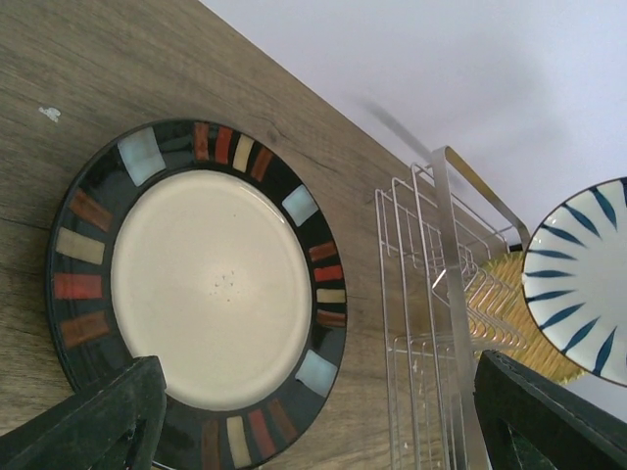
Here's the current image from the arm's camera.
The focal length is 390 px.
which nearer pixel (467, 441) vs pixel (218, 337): Pixel (218, 337)
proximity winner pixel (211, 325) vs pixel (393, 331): Pixel (211, 325)
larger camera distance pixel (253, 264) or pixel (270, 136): Pixel (270, 136)
